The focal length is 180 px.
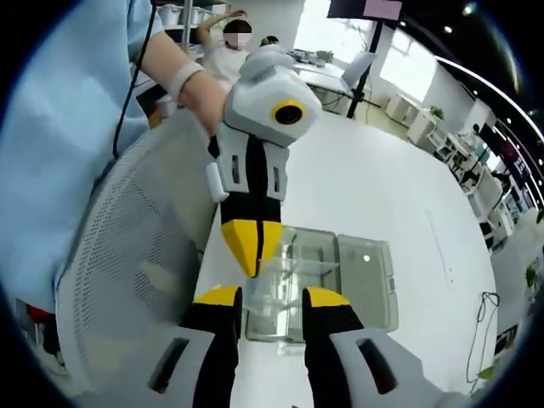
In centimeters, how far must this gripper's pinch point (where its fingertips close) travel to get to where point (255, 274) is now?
2.4

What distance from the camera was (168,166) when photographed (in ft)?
0.80

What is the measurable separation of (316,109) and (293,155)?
306 millimetres

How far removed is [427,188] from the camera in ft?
1.56

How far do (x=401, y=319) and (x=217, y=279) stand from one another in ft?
1.08

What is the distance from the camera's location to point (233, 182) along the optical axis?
138 millimetres

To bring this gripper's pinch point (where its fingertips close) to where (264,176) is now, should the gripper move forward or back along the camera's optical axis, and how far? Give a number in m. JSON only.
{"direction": "forward", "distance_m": 0.039}

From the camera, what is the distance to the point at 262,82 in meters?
0.11

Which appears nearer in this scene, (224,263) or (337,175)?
(224,263)

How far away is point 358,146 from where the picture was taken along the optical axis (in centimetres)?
52.7

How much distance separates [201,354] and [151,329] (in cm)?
21.0

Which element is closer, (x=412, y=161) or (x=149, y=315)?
(x=149, y=315)

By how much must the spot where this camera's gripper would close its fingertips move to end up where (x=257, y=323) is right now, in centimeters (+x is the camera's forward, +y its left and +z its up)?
(8.2, 2.4, -9.5)

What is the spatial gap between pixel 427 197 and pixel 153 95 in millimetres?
2191

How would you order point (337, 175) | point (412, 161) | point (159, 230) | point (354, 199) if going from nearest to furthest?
1. point (159, 230)
2. point (354, 199)
3. point (337, 175)
4. point (412, 161)

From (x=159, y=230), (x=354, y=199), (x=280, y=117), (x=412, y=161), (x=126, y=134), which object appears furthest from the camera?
(x=412, y=161)

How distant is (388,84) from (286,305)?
509.1 centimetres

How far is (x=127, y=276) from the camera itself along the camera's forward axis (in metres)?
0.17

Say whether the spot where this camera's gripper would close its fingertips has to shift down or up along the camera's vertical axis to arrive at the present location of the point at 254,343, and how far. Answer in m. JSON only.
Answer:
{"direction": "down", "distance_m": 0.120}

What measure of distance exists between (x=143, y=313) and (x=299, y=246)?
26.1cm

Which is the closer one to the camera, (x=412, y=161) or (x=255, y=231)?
(x=255, y=231)

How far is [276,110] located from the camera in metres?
0.13

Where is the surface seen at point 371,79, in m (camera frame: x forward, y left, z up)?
(3.061, -2.403, 3.133)

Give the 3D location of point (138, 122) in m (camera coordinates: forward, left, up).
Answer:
(0.186, 0.194, 0.123)

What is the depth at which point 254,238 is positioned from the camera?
14.0 cm

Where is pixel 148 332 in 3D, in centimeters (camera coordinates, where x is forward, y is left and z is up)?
(14.8, 16.2, -16.3)

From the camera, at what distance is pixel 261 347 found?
0.614 feet
